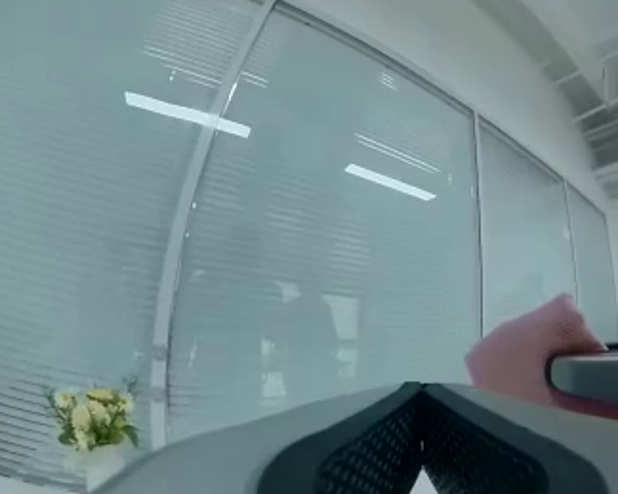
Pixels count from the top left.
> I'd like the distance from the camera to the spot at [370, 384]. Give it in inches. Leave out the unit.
32.9
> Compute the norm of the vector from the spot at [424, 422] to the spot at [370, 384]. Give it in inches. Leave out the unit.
33.0
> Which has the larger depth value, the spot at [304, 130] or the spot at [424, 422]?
spot at [304, 130]
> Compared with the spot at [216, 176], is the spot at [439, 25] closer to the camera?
no
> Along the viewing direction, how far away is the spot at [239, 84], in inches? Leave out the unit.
34.4
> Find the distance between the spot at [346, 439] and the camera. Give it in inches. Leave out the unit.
2.6
